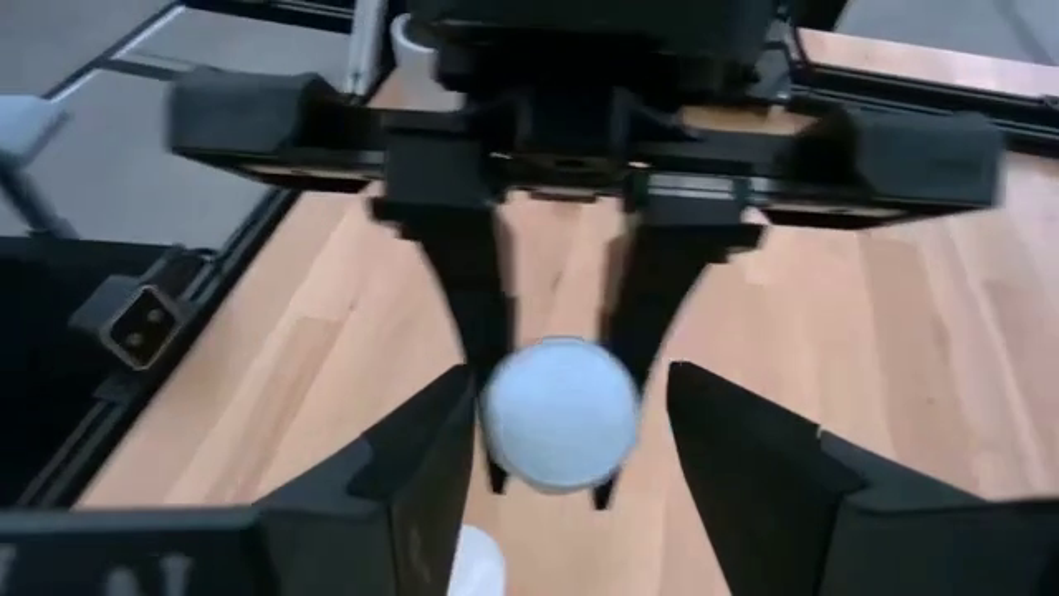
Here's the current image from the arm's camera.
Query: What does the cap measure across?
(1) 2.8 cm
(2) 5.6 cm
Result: 1
